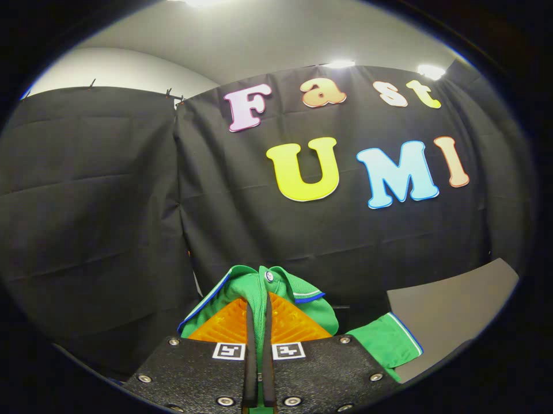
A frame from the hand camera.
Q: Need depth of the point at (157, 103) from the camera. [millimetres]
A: 806 mm.
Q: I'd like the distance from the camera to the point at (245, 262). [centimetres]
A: 81.4 cm.
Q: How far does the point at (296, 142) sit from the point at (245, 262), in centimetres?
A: 68.7 cm.
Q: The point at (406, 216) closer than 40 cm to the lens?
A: No.
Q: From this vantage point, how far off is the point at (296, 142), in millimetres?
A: 850 mm.
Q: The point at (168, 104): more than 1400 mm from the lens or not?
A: No.
